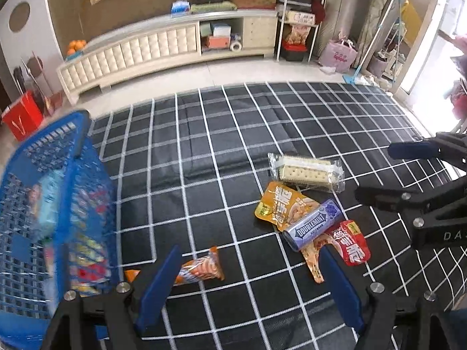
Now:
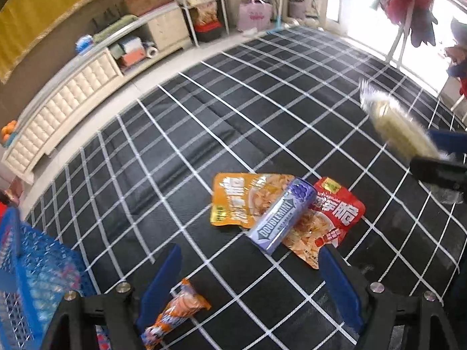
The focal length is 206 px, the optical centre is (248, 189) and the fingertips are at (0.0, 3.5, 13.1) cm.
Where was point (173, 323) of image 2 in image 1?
[188, 279]
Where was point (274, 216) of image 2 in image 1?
[310, 222]
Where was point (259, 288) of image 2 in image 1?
[268, 281]
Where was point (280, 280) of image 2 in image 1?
[287, 282]
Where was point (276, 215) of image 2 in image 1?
[311, 222]
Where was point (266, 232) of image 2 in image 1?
[302, 232]
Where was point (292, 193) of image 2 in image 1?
[326, 210]
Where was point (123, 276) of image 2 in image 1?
[152, 224]
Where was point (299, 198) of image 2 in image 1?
[330, 216]
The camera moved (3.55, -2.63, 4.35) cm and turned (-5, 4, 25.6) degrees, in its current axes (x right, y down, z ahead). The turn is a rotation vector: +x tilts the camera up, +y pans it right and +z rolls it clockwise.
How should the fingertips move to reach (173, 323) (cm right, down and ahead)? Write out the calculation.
Same point in image 1: (188, 279)
Lens distortion: too large to triangulate
Depth by eye ≈ 14.8 cm
Right of the camera ≈ -6.8 cm
Down from the camera ≈ 12.2 cm
Offset = (right, down, depth) - fingertips = (-6.8, 12.2, 14.8) - (0.0, 3.5, 13.1) = (-6.8, 8.7, 1.7) cm
Is that point where the fingertips would close? no
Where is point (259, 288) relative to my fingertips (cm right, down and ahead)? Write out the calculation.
Same point in image 1: (268, 281)
Lens distortion: small
Without the rotation = (268, 281) rotated by (5, -4, -25.6) degrees = (286, 246)
Shift in y = 246 - 288 = -42 px
Pixels from centre = 246 - 189 = 57 px
Depth = (focal length * move down - pixels from centre * move ahead) / shift = (206 * (-2.63) - 57 * 4.35) / (-42) = (-541.78 - 247.95) / (-42) = -789.73 / (-42) = 18.8 cm
Right of the camera ≈ 1.0 cm
Down from the camera ≈ 9.9 cm
Offset = (right, down, depth) - fingertips = (1.0, 9.9, 18.8) - (0.0, 3.5, 13.1) = (1.0, 6.4, 5.7) cm
Is that point where the fingertips would close? no
